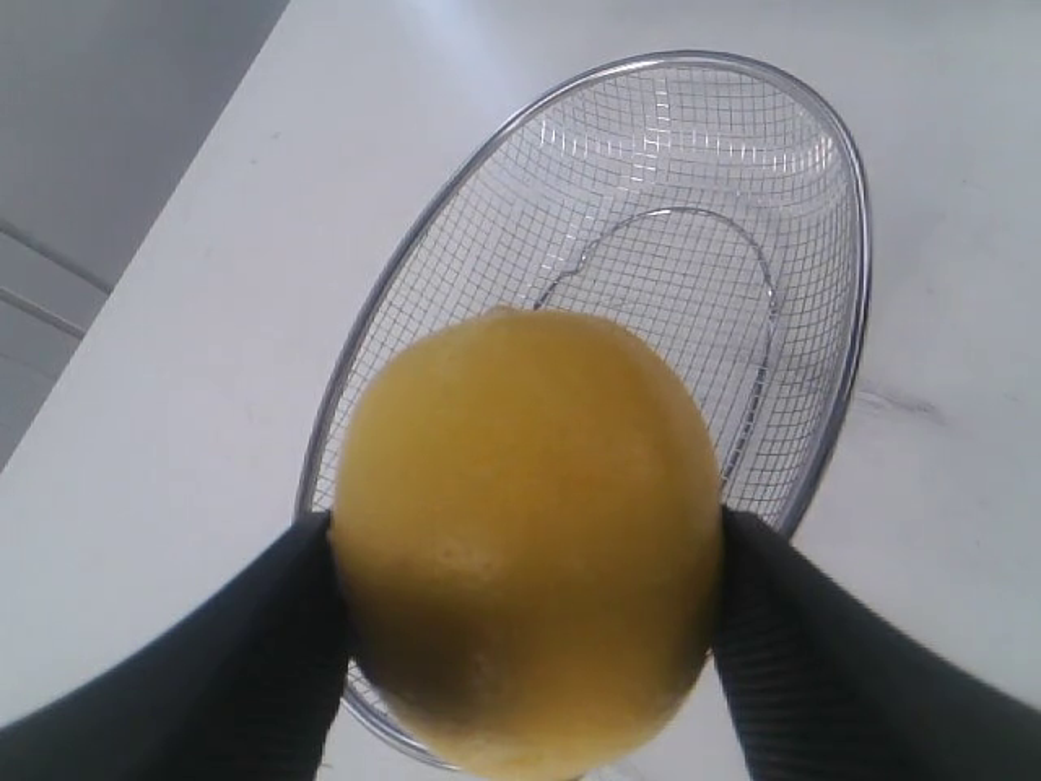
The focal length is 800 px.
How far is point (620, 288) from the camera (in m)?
0.40
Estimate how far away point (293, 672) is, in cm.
9.4
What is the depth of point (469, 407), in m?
0.10
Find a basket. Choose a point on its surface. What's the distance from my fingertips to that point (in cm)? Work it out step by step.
Where the fingertips would meet: at (529, 567), depth ≈ 12.0 cm
Basket: at (854, 350), depth ≈ 27.8 cm
Ahead = object depth − fingertip depth = 27.8 − 12.0 = 15.8 cm
Right of the fingertips ≈ 11.5 cm
Down from the fingertips ≈ -3.3 cm
Distance = √(ahead² + right² + down²) = √(15.8² + 11.5² + (-3.3)²) = 19.8 cm
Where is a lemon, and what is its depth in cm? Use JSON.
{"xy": [529, 537], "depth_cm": 9.5}
